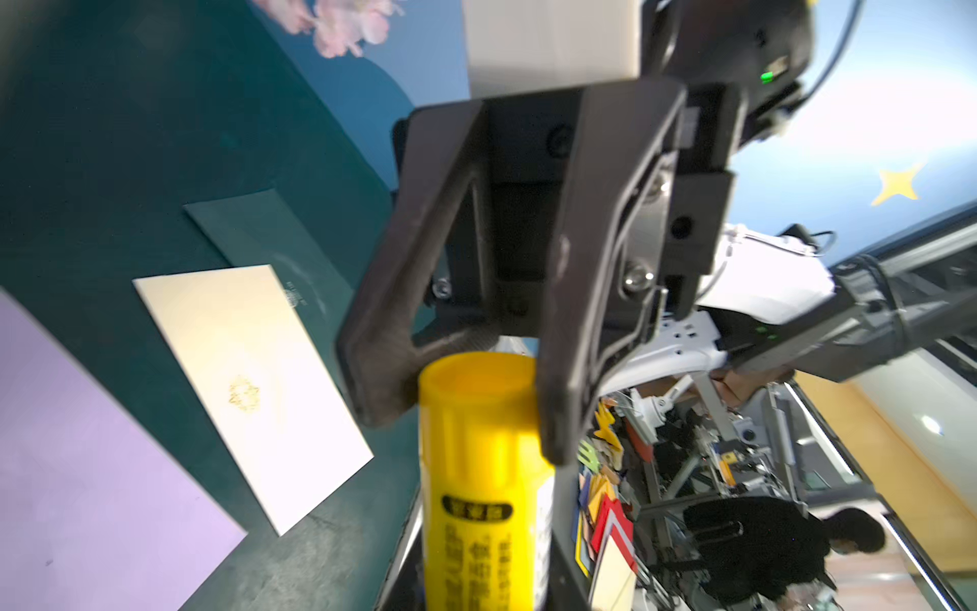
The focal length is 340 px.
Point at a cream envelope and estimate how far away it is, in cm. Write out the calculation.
Pixel: (225, 316)
Edges: (200, 272), (328, 495)
Span in the image = √((328 − 200)² + (495 − 272)²) = 257 px
Real span ≈ 21.7 cm
Depth = focal length × real span ÷ span in the image = 340 × 21.7 ÷ 257 = 28.7 cm
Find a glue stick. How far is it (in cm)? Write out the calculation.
Pixel: (473, 533)
Edges: (421, 483), (553, 480)
Span in the image = √((553 − 421)² + (483 − 480)²) = 132 px
Real span ≈ 2.4 cm
Depth = focal length × real span ÷ span in the image = 340 × 2.4 ÷ 132 = 6.2 cm
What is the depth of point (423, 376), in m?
0.066
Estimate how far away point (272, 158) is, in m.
0.411
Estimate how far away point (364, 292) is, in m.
0.068
